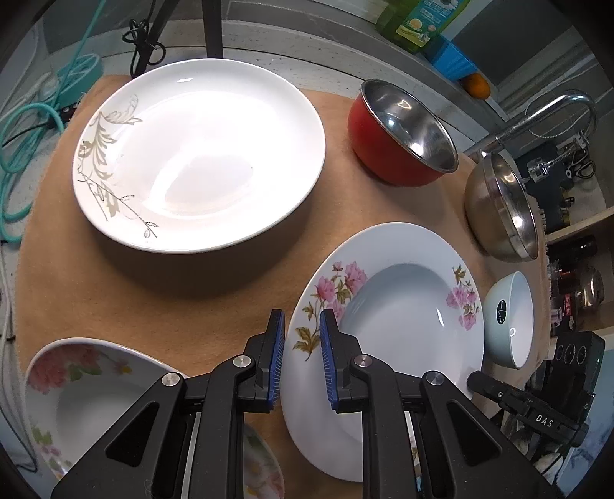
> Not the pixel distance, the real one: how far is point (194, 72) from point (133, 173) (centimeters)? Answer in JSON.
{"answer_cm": 10.4}
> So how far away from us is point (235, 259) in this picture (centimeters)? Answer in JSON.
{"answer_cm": 14.0}
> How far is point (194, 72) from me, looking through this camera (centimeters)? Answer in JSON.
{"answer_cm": 14.1}
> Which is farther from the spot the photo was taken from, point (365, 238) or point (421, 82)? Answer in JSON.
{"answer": "point (421, 82)"}
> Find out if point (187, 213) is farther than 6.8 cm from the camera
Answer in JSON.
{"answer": true}
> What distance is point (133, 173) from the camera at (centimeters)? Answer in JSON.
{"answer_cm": 12.3}
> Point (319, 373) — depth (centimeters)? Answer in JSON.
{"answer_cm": 11.9}
